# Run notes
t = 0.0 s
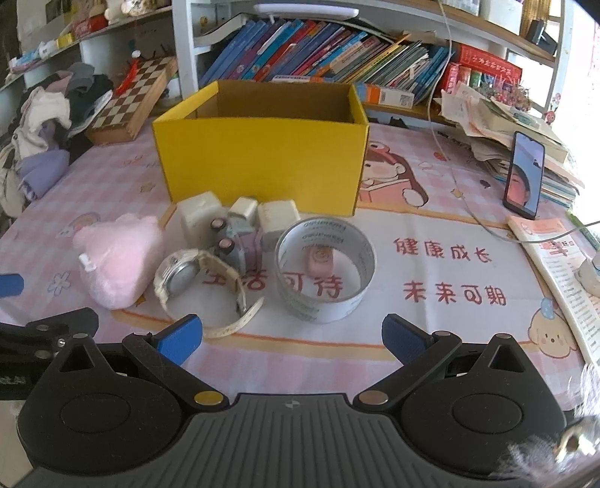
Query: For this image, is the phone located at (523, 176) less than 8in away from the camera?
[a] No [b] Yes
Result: [a]
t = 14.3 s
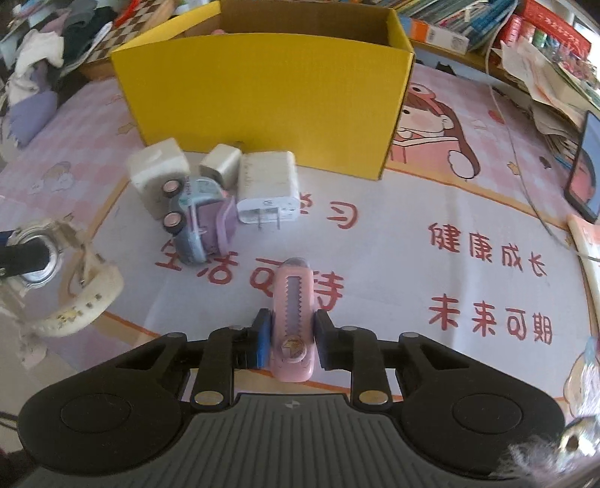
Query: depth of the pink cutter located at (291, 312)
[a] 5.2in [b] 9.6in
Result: [a]
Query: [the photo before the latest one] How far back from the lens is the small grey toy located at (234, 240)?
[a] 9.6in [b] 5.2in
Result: [a]
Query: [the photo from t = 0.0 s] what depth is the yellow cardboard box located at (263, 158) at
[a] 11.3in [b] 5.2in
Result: [a]
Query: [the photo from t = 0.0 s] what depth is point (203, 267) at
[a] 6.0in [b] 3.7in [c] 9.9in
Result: [c]
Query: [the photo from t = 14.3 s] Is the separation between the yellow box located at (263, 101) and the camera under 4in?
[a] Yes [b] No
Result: [b]
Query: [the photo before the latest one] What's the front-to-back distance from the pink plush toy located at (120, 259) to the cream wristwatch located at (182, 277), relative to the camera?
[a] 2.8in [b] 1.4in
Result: [b]
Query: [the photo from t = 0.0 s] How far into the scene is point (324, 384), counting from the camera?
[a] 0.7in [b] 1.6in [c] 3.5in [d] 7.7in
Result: [d]
